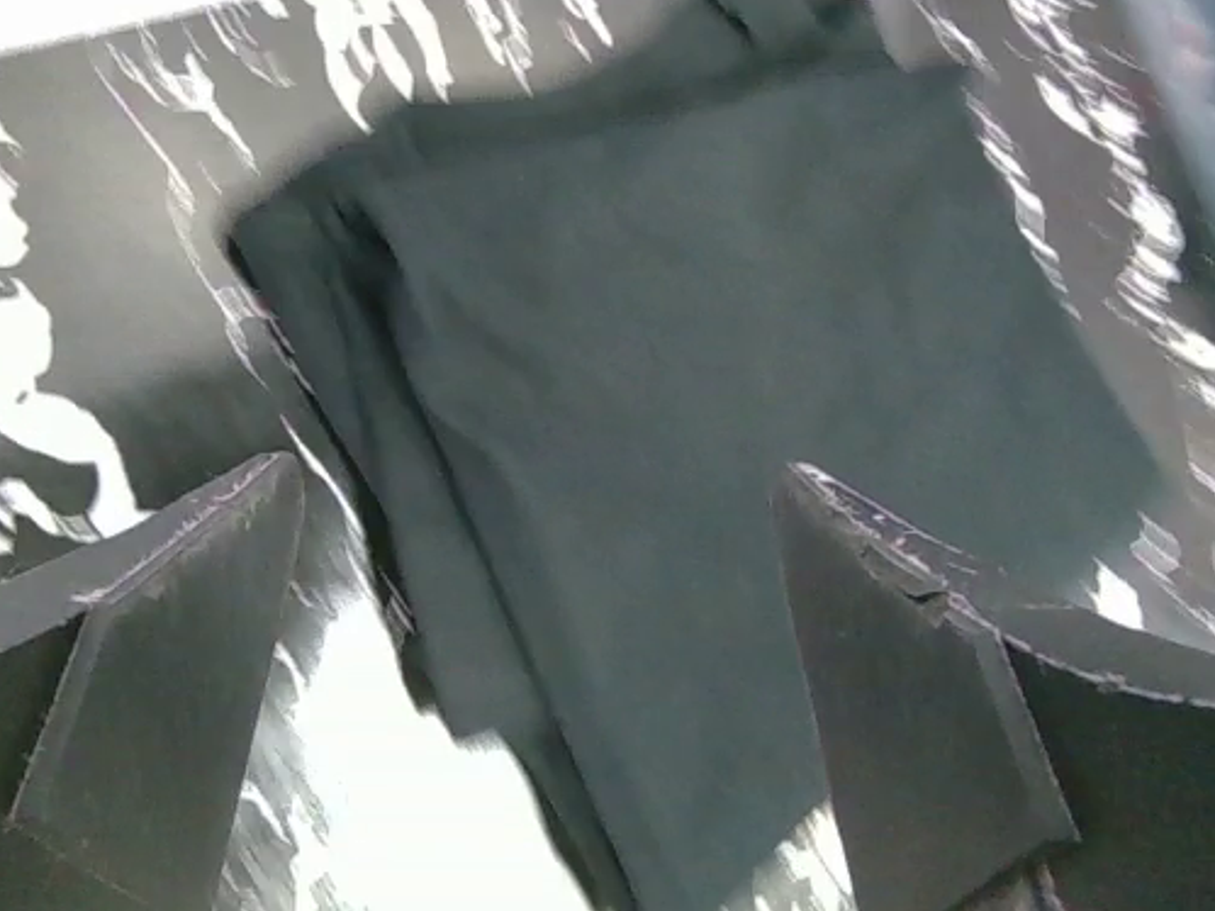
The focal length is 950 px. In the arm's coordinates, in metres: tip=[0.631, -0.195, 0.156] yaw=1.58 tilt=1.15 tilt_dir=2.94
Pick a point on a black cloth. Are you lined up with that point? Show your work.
Black cloth: pixel (578, 308)
Going straight down, the gripper lands at: (335, 533)
Error right in the picture ≈ 0.060 m
Error up in the picture ≈ 0.066 m
Picture right, in the arm's axes = (cos(yaw), sin(yaw)) = (cos(1.58), sin(1.58)) = (-0.009, 1.000)
Picture up, in the arm's axes = (-sin(yaw), cos(yaw)) = (-1.000, -0.009)
Move = error right × picture right + error up × picture up = 0.060 × (-0.009, 1.000) + 0.066 × (-1.000, -0.009) = (-0.067, 0.059) m
New position = tip + move = (0.631, -0.195) + (-0.067, 0.059) = (0.564, -0.136) m
Distance to move = √((-0.067)² + 0.059²) = 0.089 m
Lined up (within 0.02 m)? 0.089 ≥ 0.02, so no
